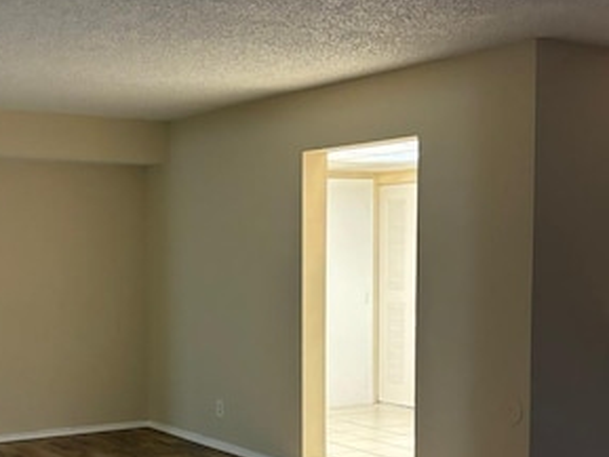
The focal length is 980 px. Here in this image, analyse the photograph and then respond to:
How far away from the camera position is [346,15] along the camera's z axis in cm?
405

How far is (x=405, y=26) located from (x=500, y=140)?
2.76ft

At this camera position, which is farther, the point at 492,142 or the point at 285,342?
the point at 285,342

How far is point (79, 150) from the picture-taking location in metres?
7.04

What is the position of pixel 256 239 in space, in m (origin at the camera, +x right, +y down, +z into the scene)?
(-0.32, 0.07, 6.48)

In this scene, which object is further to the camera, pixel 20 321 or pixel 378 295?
pixel 378 295

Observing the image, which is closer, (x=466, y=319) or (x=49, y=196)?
(x=466, y=319)

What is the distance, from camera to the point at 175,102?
635 centimetres

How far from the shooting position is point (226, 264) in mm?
6752

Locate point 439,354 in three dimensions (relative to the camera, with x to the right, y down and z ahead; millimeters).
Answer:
(687, 652, 5088)

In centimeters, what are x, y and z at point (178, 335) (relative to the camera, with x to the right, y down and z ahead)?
(-95, 81, 729)

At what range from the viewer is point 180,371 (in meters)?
7.27

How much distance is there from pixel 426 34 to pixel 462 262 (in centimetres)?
117

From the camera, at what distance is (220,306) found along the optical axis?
269 inches

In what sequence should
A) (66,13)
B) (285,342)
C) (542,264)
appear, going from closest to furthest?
1. (66,13)
2. (542,264)
3. (285,342)

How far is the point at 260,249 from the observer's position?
6.44 meters

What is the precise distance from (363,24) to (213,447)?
3.66 m

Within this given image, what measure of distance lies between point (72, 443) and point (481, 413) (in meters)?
3.39

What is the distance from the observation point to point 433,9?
13.1 feet

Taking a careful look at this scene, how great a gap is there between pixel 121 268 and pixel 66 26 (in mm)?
3682

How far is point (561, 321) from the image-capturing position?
4.70 metres

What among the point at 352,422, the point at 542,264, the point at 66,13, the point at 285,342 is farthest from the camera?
the point at 352,422

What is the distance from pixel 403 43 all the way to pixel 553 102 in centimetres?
73
